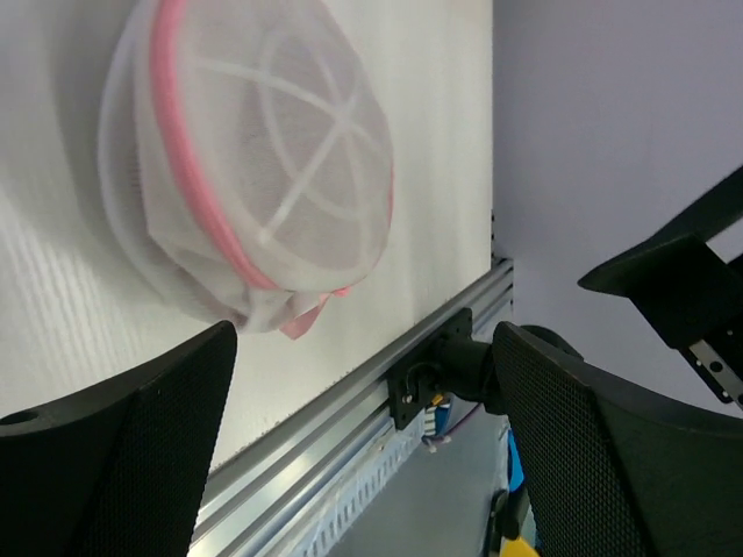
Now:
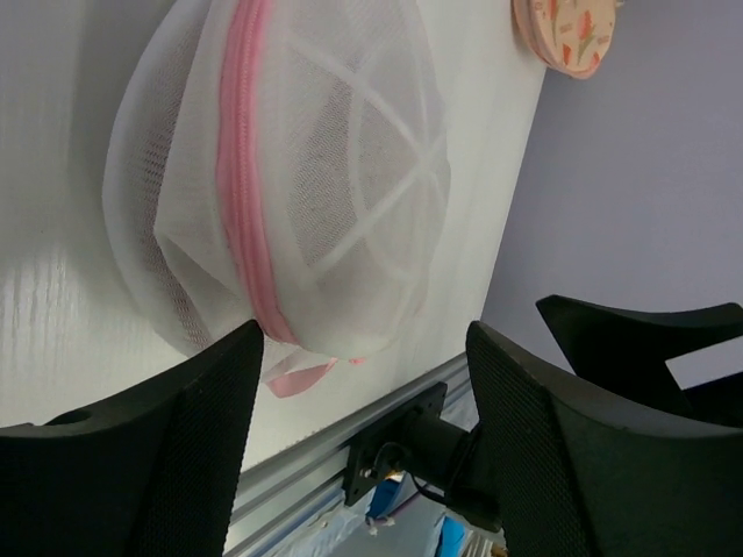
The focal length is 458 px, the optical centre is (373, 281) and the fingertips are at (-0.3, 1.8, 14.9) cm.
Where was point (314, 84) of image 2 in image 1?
[227, 89]
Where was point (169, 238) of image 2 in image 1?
[163, 237]
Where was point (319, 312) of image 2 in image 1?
[286, 259]
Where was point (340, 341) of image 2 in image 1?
[315, 278]
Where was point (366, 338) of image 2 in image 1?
[340, 272]
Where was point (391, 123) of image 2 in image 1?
[299, 98]
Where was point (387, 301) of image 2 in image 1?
[345, 241]
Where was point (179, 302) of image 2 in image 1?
[187, 284]
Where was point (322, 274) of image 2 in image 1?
[276, 230]
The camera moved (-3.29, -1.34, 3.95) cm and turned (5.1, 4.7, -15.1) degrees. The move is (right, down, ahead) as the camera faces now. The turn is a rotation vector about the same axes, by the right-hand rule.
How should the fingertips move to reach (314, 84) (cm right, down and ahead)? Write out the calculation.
Match in image 1: (227, 89)
Lens distortion: small
Without the rotation = (227, 89) rotated by (-5.1, -4.7, 15.1) degrees = (241, 95)
Parallax in x = 241 − 314 = -73 px
Pixels from centre = 241 − 373 = -132 px
Depth = (focal length × move right − pixels from centre × move ahead) / parallax = (458 × (-3.29) − (-132) × 3.95) / (-73) = (-1506.82 − (-521.4)) / (-73) = -985.42 / (-73) = 13.5 cm
Right of the camera = (x − centre x) × depth / focal length = (314 − 373) × 13.5 / 458 = -1.7 cm
Down from the camera = (y − centre y) × depth / focal length = (84 − 281) × 13.5 / 458 = -5.8 cm
From the fingertips = (right, down, depth) − fingertips = (-1.7, -5.8, 13.5) − (-0.3, 1.8, 14.9) = (-1.4, -7.6, -1.4) cm
Would the fingertips close on that exact spot? no
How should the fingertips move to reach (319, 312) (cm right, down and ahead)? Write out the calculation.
Match in image 1: (286, 259)
Lens distortion: small
Without the rotation = (286, 259) rotated by (-5.1, -4.7, 15.1) degrees = (251, 272)
Parallax in x = 251 − 319 = -68 px
Pixels from centre = 251 − 373 = -122 px
Depth = (focal length × move right − pixels from centre × move ahead) / parallax = (458 × (-3.29) − (-122) × 3.95) / (-68) = (-1506.82 − (-481.9)) / (-68) = -1024.92 / (-68) = 15.1 cm
Right of the camera = (x − centre x) × depth / focal length = (319 − 373) × 15.1 / 458 = -1.8 cm
Down from the camera = (y − centre y) × depth / focal length = (312 − 281) × 15.1 / 458 = 1.0 cm
From the fingertips = (right, down, depth) − fingertips = (-1.8, 1.0, 15.1) − (-0.3, 1.8, 14.9) = (-1.5, -0.8, 0.2) cm
Would the fingertips close on that exact spot? maybe
